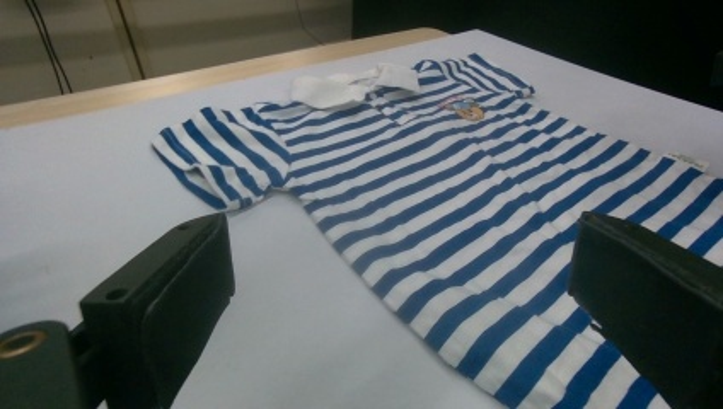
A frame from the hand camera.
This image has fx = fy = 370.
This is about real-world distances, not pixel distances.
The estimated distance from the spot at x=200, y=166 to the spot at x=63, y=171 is 3.9 inches.
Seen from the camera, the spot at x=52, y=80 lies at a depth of 43.3 inches.
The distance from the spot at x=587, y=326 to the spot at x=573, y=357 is 1.1 inches.
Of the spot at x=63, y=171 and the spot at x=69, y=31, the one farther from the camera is the spot at x=69, y=31.
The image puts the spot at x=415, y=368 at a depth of 6.7 inches.
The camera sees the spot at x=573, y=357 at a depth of 6.6 inches.
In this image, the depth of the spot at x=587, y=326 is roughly 7.4 inches.
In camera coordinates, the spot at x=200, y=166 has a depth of 9.9 inches.
